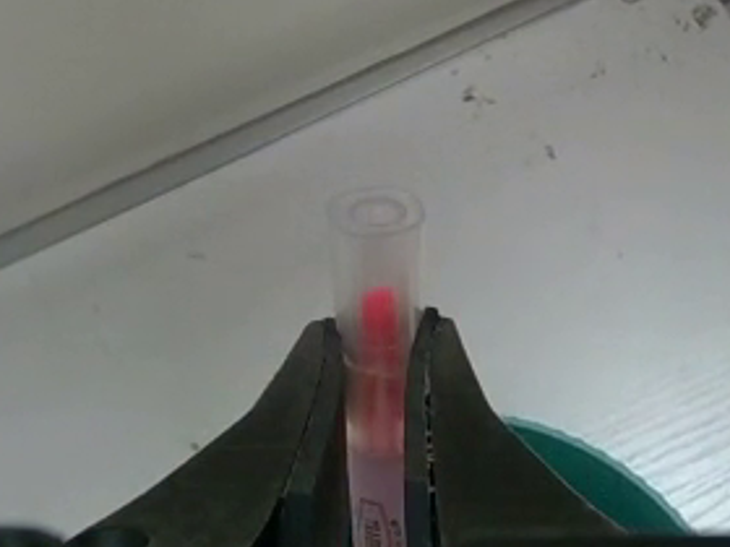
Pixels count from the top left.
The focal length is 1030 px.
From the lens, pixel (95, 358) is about 41.5 centimetres away.
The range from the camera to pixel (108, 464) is 39.3 centimetres.
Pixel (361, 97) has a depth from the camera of 43.7 centimetres.
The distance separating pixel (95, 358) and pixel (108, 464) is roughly 4.5 centimetres.
